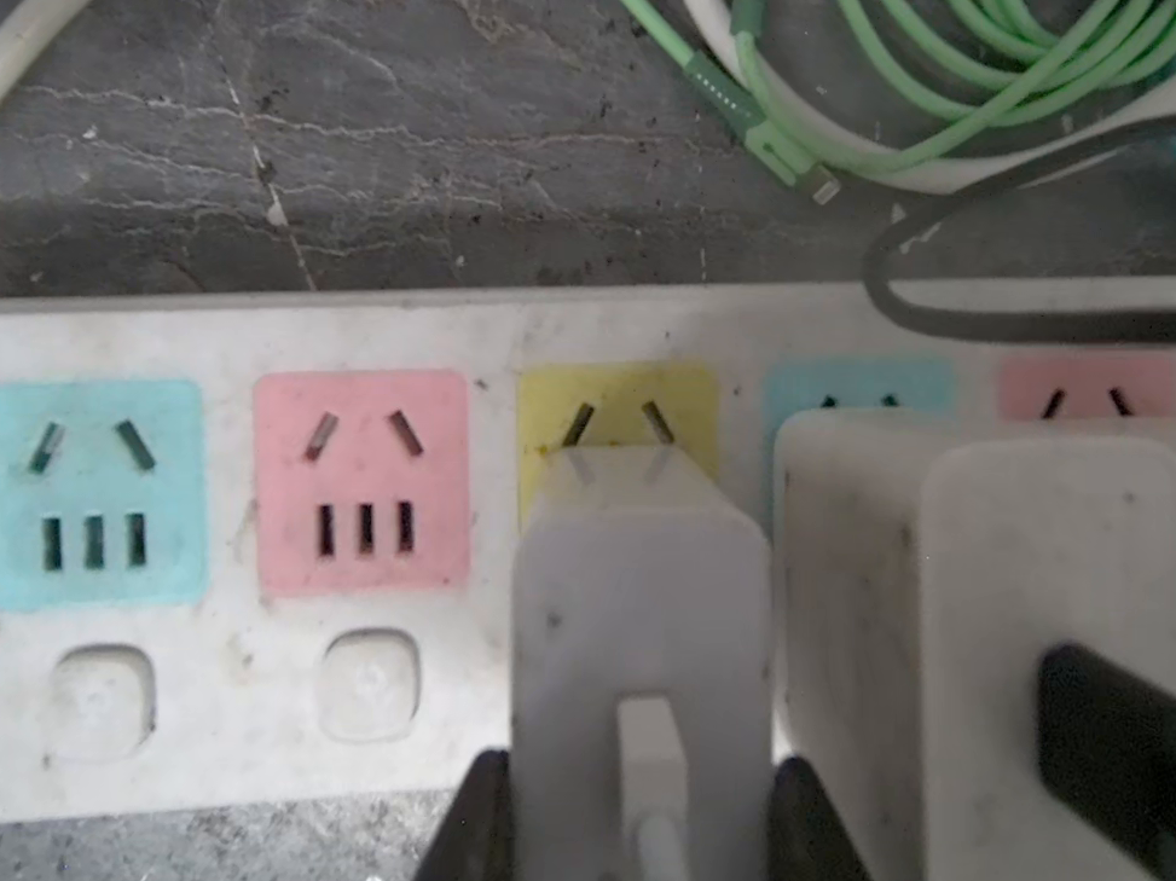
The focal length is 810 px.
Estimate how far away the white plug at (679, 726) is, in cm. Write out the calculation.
True size ≈ 2.7 cm
Opposite edges: (512, 728), (770, 726)
Apparent size = √((770 - 512)² + (728 - 726)²) = 258 px
Depth = focal length · true size / apparent size = 810 · 2.7 / 258 = 8.5 cm
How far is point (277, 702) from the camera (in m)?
0.133
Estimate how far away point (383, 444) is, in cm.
13.3
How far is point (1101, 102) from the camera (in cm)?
17.4
